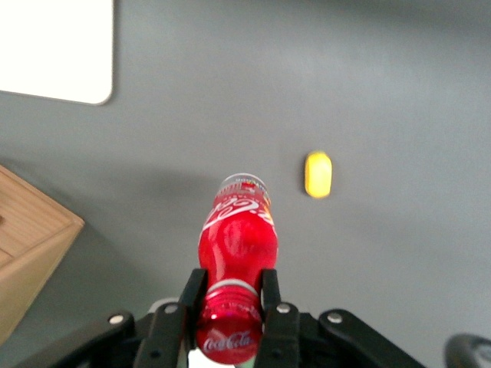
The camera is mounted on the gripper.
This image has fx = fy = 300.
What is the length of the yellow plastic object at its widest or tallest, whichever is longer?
84 millimeters.
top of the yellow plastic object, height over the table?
42 millimeters.
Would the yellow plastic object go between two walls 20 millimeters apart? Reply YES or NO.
NO.
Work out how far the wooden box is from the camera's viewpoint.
496 millimeters.
